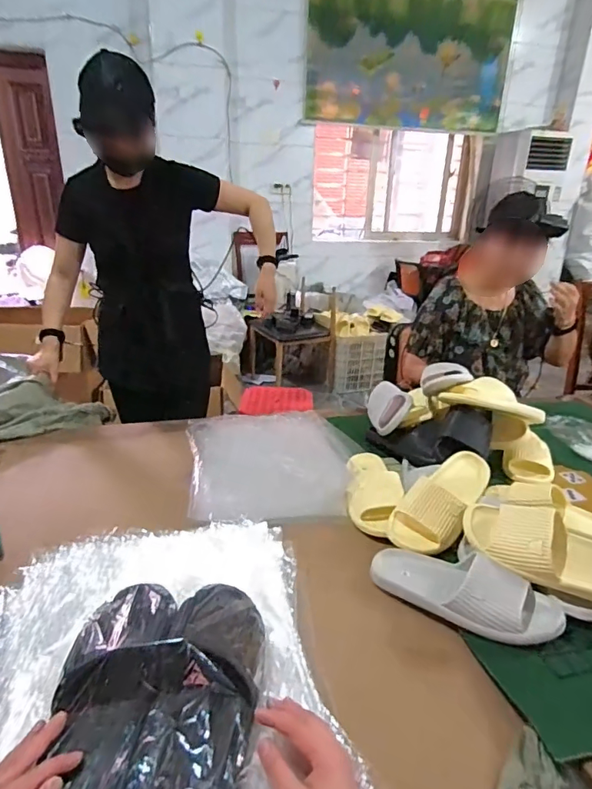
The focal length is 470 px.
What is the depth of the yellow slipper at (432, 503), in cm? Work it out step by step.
Edge pixels: (467, 451), (411, 551)
Physical size across the view ≈ 20.8 cm
Size in pixels = √((467 - 411)² + (551 - 451)²) = 115 px
Depth = focal length × physical size / size in pixels = 470 × 20.8 / 115 = 85.0 cm
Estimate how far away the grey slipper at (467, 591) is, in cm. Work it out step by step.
Edge pixels: (381, 550), (561, 635)
Physical size across the view ≈ 29.2 cm
Size in pixels = √((561 - 381)² + (635 - 550)²) = 199 px
Depth = focal length × physical size / size in pixels = 470 × 29.2 / 199 = 69.0 cm
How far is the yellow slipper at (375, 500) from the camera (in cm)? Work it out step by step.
Edge pixels: (375, 455), (375, 537)
Physical size across the view ≈ 16.4 cm
Size in pixels = 537 - 455 = 82 px
Depth = focal length × physical size / size in pixels = 470 × 16.4 / 82 = 94.0 cm
